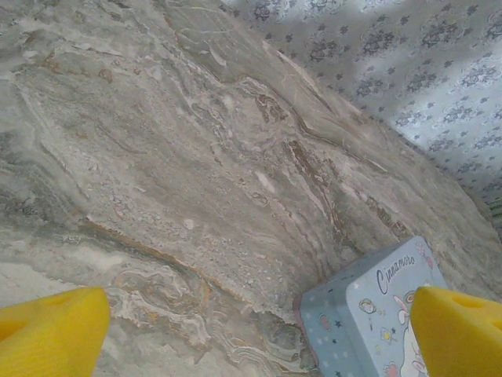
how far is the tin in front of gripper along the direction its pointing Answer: That'd be 5.2 inches.
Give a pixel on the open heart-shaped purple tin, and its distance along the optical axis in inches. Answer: I don't see any open heart-shaped purple tin in this image.
